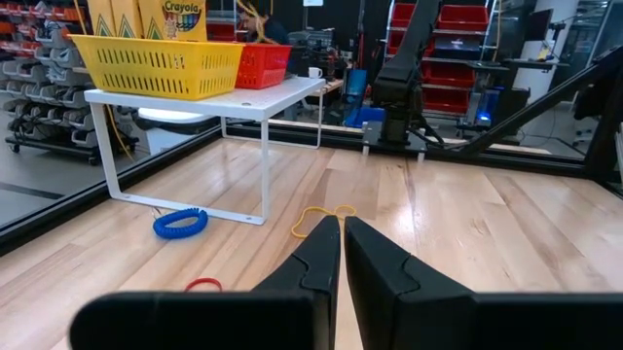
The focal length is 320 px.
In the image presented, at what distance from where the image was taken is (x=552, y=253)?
13.75 inches

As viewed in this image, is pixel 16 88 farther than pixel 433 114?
No

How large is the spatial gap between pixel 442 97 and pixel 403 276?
4.017m

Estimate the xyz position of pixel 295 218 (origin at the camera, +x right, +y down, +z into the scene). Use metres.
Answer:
(-0.023, 0.050, 0.391)

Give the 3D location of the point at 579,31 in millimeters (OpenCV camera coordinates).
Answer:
(2939, -1620, 3457)

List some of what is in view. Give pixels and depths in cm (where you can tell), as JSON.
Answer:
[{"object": "blue coil", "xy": [180, 223], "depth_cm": 36.2}, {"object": "yellow band", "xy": [321, 216]}, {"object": "small red band", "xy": [202, 285]}]

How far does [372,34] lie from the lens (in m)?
3.612

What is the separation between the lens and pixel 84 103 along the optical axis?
2.372m

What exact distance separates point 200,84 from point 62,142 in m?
2.982

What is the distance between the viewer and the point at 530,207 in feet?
1.481

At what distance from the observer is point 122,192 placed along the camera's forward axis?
426mm

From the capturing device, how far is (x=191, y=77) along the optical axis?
31.4 centimetres

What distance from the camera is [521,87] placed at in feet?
11.413

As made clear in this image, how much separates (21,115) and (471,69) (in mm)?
4311

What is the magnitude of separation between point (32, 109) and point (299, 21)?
2.779 metres

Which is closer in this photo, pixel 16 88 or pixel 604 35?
pixel 16 88

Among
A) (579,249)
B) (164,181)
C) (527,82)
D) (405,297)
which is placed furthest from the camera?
(527,82)

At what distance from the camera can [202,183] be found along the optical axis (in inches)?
18.45
